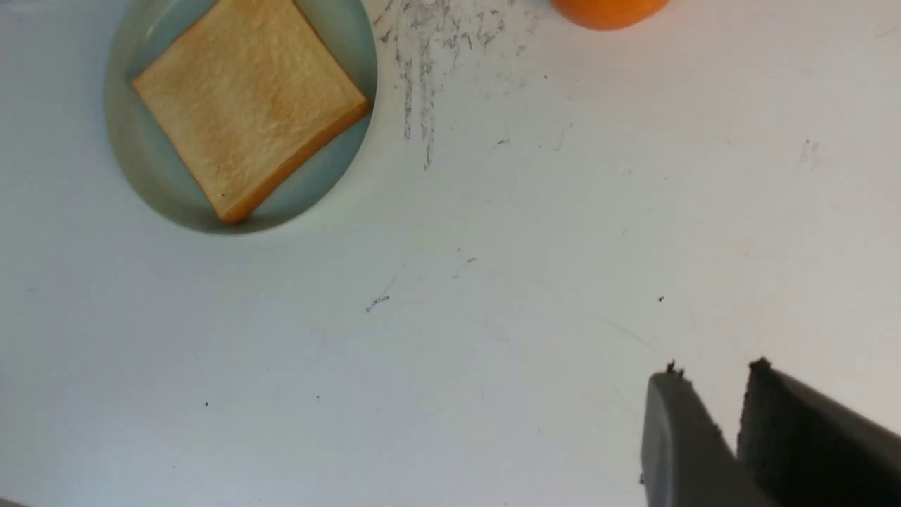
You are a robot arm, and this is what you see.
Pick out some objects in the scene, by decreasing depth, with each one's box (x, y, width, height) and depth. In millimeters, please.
- light blue plate: [105, 0, 272, 234], 417 mm
- slice of bread: [132, 0, 239, 223], 389 mm

